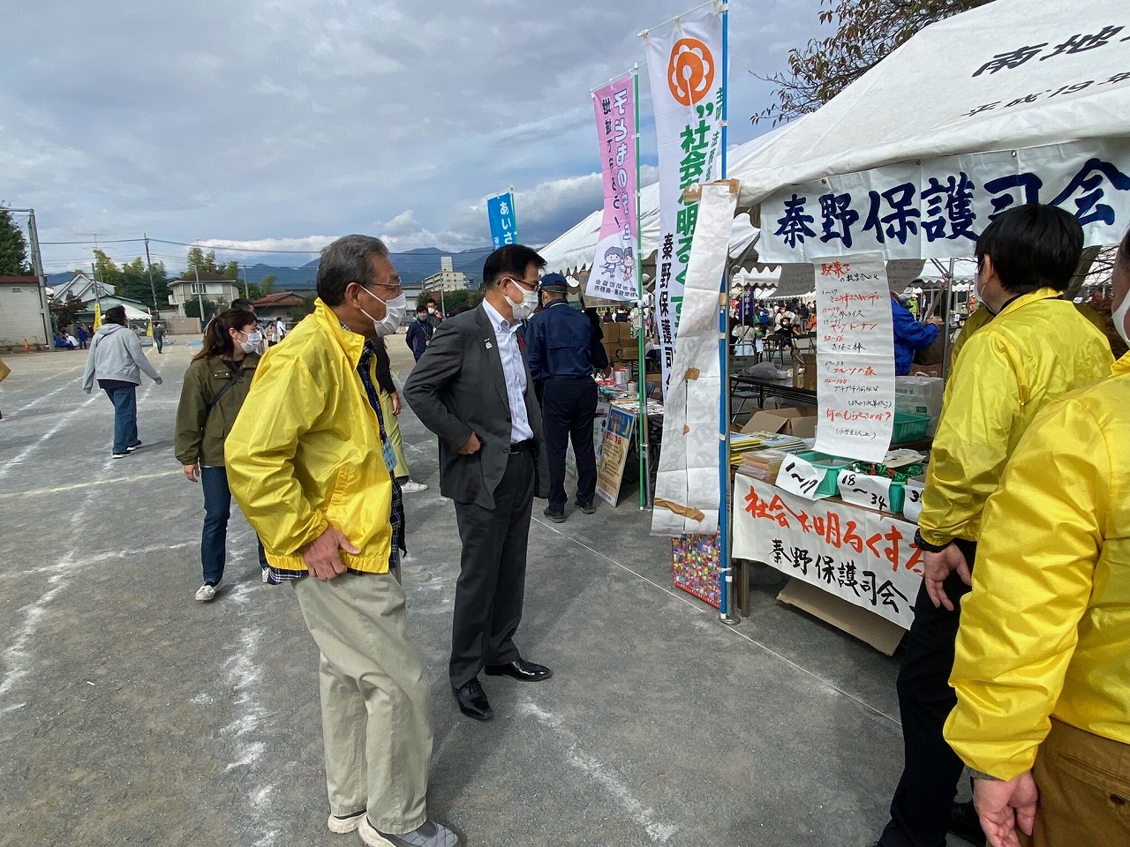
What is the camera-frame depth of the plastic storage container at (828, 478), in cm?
306.8
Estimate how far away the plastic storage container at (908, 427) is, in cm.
345.7
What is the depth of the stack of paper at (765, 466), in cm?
337.9
